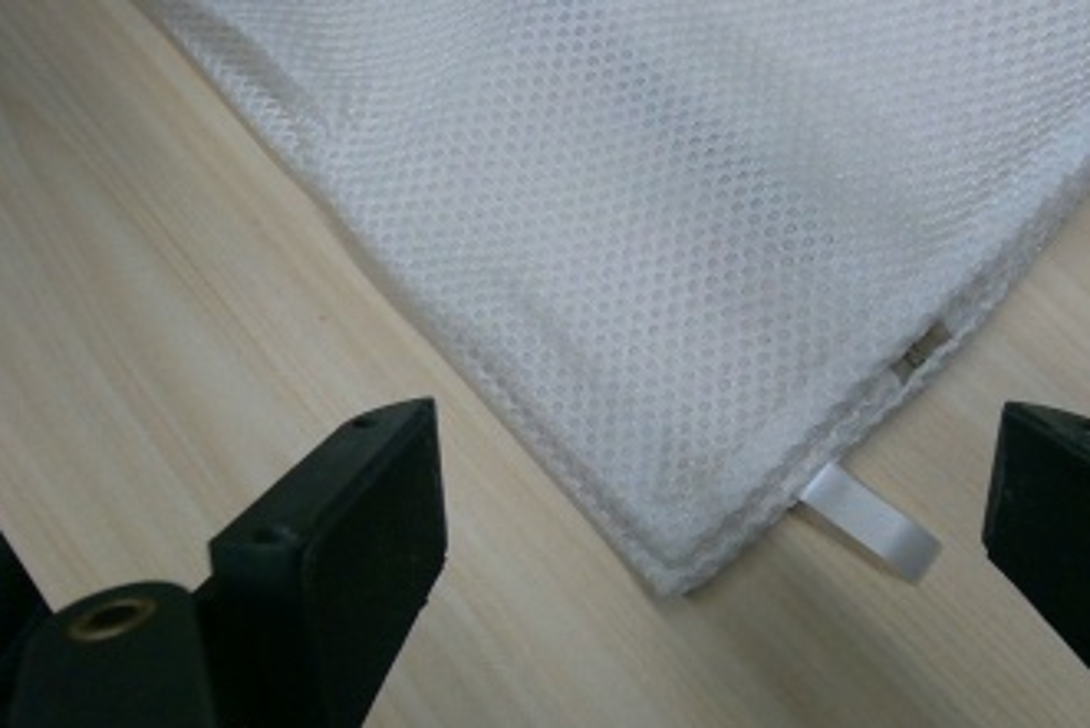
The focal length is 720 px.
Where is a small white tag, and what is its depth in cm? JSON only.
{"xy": [838, 495], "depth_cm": 15.9}
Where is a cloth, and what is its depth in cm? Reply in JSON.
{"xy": [696, 205], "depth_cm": 17.6}
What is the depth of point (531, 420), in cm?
17.0
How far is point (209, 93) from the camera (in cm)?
20.3
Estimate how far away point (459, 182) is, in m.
0.183
